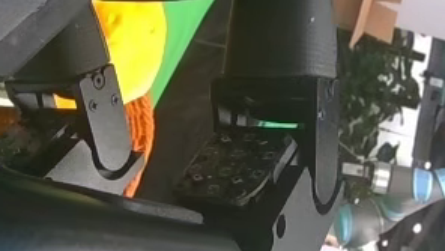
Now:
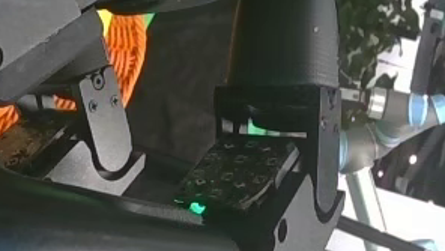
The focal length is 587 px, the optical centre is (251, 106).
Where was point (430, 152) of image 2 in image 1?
[434, 220]
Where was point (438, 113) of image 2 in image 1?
[443, 187]
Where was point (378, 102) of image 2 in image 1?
[382, 177]
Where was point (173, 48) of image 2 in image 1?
[177, 126]
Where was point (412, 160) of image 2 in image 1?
[416, 228]
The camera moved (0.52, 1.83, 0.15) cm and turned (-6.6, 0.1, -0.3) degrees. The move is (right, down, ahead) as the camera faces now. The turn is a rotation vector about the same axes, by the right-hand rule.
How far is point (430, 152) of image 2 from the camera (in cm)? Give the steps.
In image 1: (434, 220)
Lens distortion: small
With the camera's turn undone = (434, 220) rotated by (6.6, -0.1, 0.3) degrees = (430, 152)
Disparity in x = 430 - 430 = 0 px, too small to triangulate
Estimated depth ≈ 538.8 cm
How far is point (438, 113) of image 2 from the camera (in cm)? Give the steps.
In image 1: (443, 187)
Lens distortion: small
With the camera's turn undone = (443, 187) rotated by (6.6, -0.1, 0.3) degrees = (440, 120)
Disparity in y = 120 - 113 = 7 px, too small to triangulate
Estimated depth ≈ 135.1 cm
